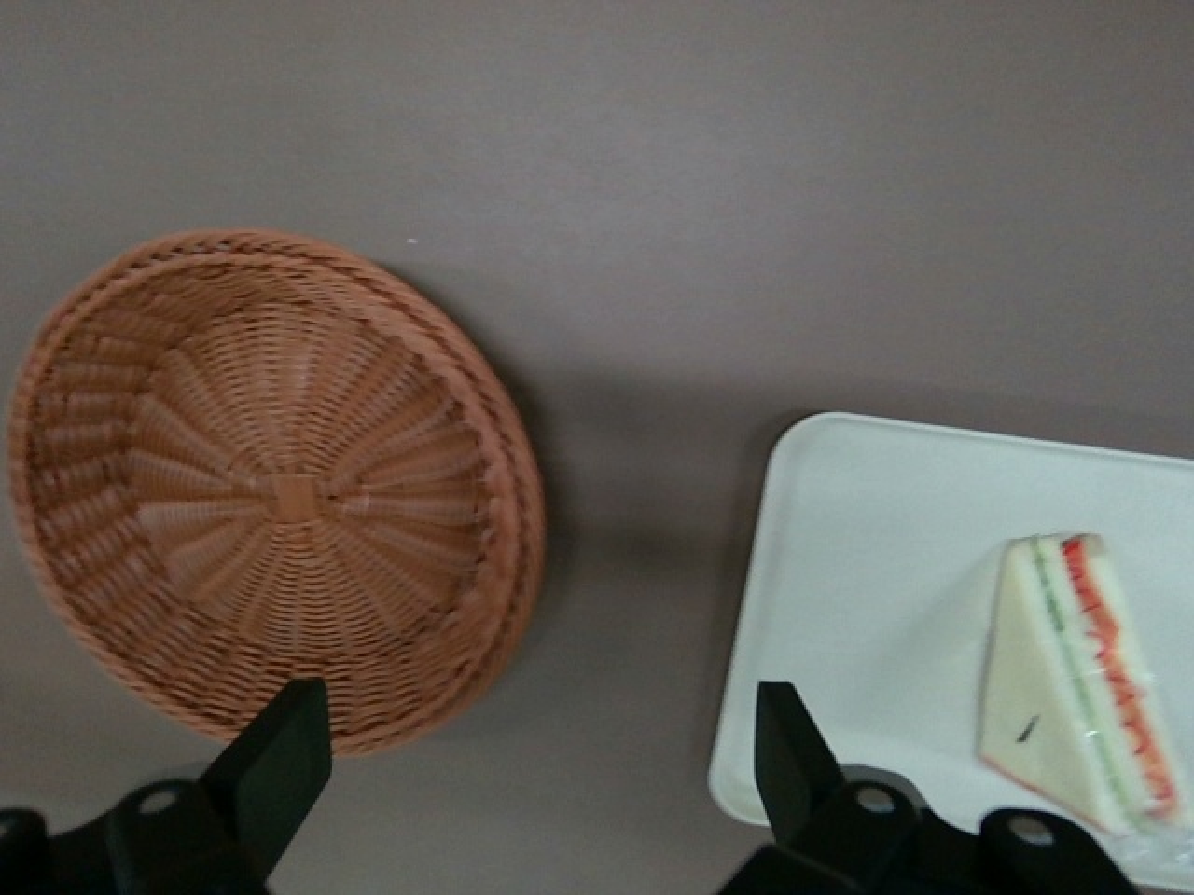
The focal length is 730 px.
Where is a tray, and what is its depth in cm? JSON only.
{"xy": [859, 580], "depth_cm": 41.9}
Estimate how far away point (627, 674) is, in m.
0.447
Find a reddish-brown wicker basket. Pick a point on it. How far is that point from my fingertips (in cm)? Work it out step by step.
Where the fingertips would meet: pixel (548, 688), depth ≈ 16.3 cm
Reddish-brown wicker basket: pixel (263, 481), depth ≈ 42.2 cm
Ahead = object depth - fingertip depth = 42.2 - 16.3 = 25.9 cm
Right of the fingertips ≈ -18.6 cm
Down from the fingertips ≈ -3.8 cm
Straight-line distance = √(ahead² + right² + down²) = √(25.9² + (-18.6)² + (-3.8)²) = 32.1 cm
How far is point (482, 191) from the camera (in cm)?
38.4
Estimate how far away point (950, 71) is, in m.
0.353
